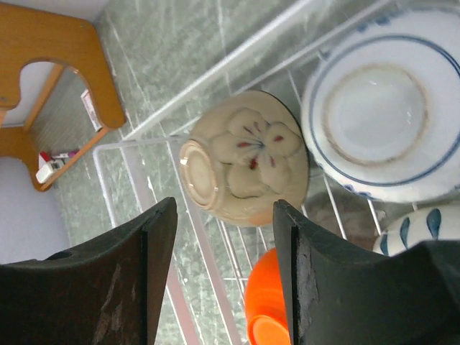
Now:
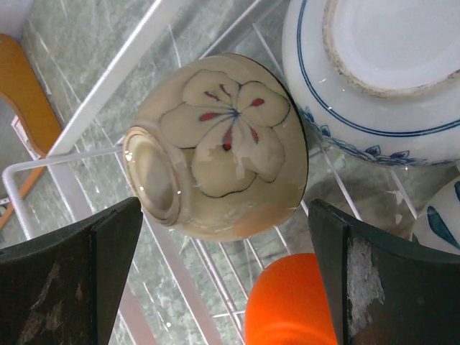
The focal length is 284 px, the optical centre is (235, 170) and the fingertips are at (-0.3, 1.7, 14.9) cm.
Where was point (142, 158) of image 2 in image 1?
[193, 160]
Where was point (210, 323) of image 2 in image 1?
[220, 283]
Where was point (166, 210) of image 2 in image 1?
[205, 198]
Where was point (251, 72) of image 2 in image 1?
[279, 113]
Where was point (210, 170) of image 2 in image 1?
[239, 180]
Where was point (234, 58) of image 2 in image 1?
[268, 100]
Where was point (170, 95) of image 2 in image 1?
[219, 124]
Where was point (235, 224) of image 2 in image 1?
[251, 216]
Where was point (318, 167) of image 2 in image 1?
[317, 184]
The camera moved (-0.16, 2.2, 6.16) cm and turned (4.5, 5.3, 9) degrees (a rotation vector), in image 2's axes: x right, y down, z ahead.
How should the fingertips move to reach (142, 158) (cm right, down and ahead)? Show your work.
Match in image 1: (193, 160)
Lens distortion: small
Corrected for the turn = (193, 160) rotated by (-4.5, -5.3, -9) degrees = (166, 191)
Parallax in y = 191 - 158 = 33 px
Pixels from centre = 191 - 170 = 21 px
Depth = (focal length * move down - pixels from centre * move ahead) / parallax = (284 * 2.2 - 21 * 6.16) / 33 = (624.8 - 129.36) / 33 = 495.44 / 33 = 15.0 cm
Right of the camera = (x - centre x) * depth / focal length = (142 - 235) * 15.0 / 284 = -4.9 cm
Down from the camera = (y - centre y) * depth / focal length = (158 - 170) * 15.0 / 284 = -0.6 cm
Offset = (right, down, depth) - fingertips = (-4.9, -0.6, 15.0) - (-0.3, 1.7, 14.9) = (-4.6, -2.3, 0.1) cm
Is that point where the fingertips would close? no
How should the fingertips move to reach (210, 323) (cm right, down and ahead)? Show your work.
Match in image 1: (220, 283)
Lens distortion: small
Corrected for the turn = (220, 283) rotated by (-4.5, -5.3, -9) degrees = (213, 314)
Parallax in y = 314 - 323 = -9 px, too small to triangulate
Estimated depth: about 24.4 cm
Right of the camera: about -2.2 cm
Down from the camera: about 13.3 cm
Offset = (right, down, depth) - fingertips = (-2.2, 13.3, 24.4) - (-0.3, 1.7, 14.9) = (-1.9, 11.6, 9.5) cm
Is that point where the fingertips would close? no
